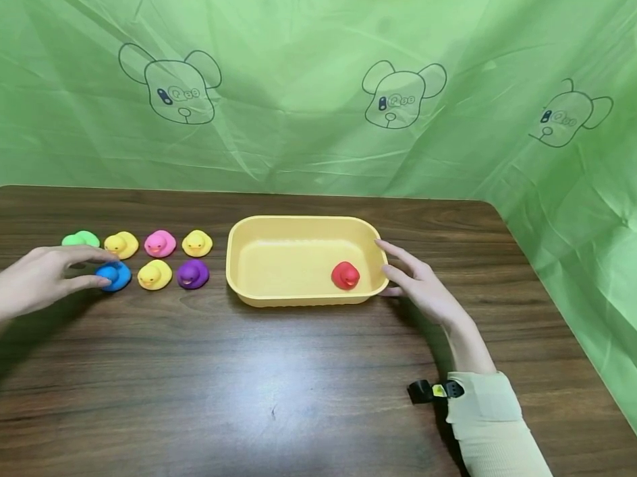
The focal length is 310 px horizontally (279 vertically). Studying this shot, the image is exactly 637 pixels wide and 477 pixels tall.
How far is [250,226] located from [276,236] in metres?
0.05

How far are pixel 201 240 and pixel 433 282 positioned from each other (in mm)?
365

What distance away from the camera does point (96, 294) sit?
458mm

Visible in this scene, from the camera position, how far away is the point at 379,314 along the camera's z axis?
50.5 centimetres

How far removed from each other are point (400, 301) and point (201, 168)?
433 mm

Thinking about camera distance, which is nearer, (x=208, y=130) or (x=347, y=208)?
(x=208, y=130)

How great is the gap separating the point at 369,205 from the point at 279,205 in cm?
19.3

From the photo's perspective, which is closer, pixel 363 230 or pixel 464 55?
pixel 464 55

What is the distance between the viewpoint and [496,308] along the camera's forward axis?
0.55 metres

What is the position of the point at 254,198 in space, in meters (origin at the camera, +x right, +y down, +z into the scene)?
(-0.129, -0.089, 0.628)

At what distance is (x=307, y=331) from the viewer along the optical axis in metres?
0.47

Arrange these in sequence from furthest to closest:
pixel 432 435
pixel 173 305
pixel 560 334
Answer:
1. pixel 560 334
2. pixel 173 305
3. pixel 432 435

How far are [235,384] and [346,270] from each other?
9.39 inches

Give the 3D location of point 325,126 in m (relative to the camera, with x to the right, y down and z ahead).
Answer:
(0.011, -0.197, 0.498)

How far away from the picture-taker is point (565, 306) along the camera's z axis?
55.8cm

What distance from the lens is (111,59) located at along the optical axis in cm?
38.3

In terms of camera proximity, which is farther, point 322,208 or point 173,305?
point 322,208

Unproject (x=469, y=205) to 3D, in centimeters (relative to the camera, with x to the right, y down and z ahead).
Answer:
(34.4, -8.4, 72.1)

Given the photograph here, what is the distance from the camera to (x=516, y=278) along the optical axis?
0.59 meters

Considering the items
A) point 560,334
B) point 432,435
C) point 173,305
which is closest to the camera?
point 432,435

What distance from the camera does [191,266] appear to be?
474 mm

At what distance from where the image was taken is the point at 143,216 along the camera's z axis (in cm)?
55.5

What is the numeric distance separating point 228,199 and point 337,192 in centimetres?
22.1
